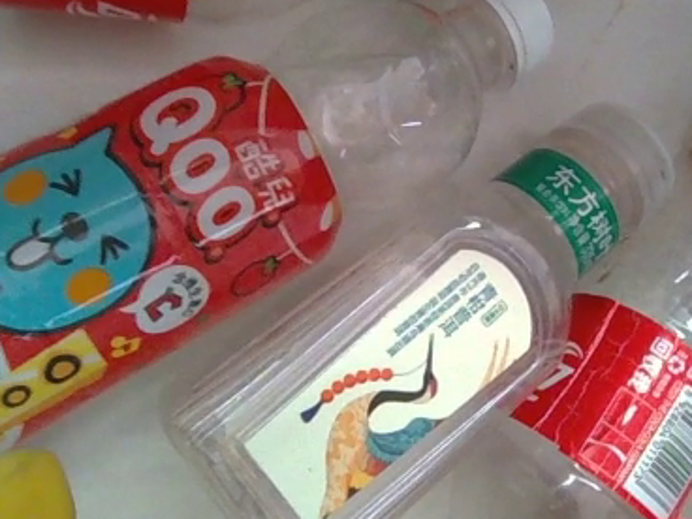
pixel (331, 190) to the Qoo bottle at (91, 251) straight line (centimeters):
5.6
